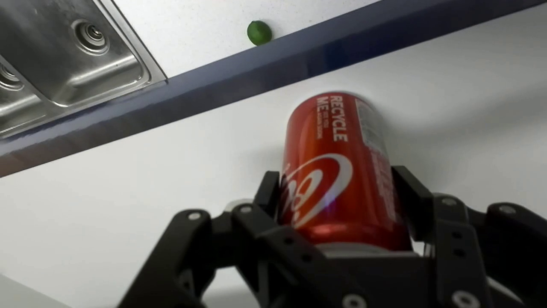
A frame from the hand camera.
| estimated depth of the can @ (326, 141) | 5.9 inches |
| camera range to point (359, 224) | 4.6 inches |
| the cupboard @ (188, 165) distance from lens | 8.9 inches |
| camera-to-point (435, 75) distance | 6.9 inches |
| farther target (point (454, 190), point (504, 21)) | point (454, 190) |
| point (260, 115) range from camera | 7.7 inches |
